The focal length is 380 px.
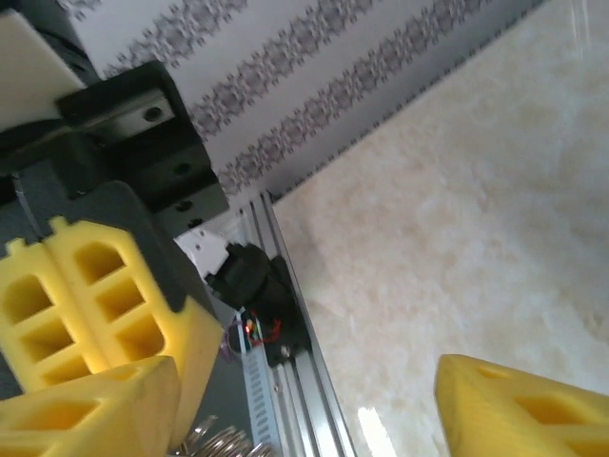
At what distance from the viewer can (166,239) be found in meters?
0.111

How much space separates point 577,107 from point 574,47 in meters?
0.139

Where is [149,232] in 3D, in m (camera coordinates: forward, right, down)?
(0.101, -0.042, 0.000)

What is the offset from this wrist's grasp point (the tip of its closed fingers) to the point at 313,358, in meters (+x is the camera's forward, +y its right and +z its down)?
(0.417, 0.011, 0.136)

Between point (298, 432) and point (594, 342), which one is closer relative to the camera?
point (594, 342)

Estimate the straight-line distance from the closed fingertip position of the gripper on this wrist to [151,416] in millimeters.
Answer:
36

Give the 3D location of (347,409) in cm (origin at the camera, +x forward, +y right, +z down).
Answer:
(43.9, 5.1, 20.9)

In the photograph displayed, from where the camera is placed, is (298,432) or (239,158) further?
(239,158)

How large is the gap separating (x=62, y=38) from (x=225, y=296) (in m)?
0.374

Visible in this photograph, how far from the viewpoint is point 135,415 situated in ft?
0.241

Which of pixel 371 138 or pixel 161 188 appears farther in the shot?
pixel 371 138

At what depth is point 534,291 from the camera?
398 mm

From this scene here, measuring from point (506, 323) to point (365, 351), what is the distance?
16.6 centimetres

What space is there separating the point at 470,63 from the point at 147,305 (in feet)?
2.508

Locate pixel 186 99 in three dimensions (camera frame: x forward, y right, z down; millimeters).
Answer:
(683, -216, -244)

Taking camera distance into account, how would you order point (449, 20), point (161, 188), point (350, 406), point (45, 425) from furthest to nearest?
1. point (449, 20)
2. point (350, 406)
3. point (161, 188)
4. point (45, 425)

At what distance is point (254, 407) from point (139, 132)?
47.8 centimetres

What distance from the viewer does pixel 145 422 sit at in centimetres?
7.8

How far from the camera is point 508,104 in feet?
1.890

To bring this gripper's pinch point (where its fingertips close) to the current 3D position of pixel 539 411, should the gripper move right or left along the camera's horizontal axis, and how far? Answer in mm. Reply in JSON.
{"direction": "right", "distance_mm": 45}

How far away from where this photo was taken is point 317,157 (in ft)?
2.702

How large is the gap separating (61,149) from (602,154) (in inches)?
21.59

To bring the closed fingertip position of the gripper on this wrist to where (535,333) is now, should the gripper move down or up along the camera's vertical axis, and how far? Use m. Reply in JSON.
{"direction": "down", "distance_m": 0.067}

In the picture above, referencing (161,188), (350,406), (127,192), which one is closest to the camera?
(127,192)

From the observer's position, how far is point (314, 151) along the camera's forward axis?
0.814 meters

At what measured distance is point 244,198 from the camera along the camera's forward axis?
0.838 m

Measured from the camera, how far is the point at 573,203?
429 millimetres
